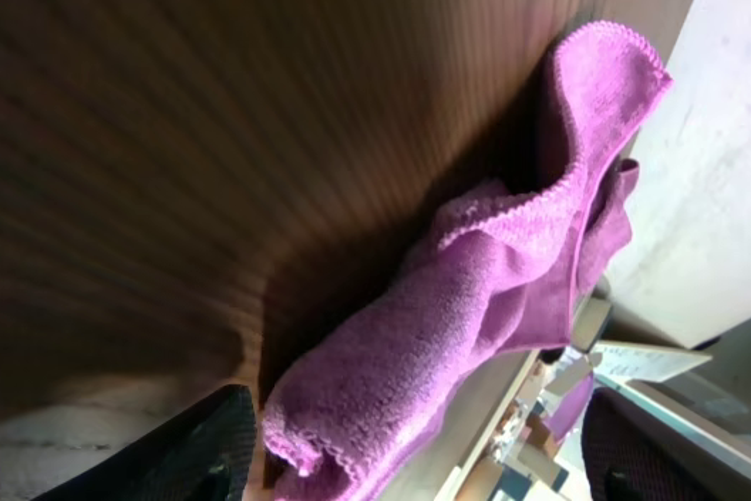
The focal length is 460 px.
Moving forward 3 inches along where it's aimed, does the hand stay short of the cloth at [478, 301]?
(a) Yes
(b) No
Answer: b
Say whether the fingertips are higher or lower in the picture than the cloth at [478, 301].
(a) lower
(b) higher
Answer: a
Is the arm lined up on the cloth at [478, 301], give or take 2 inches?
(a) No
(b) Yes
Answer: b
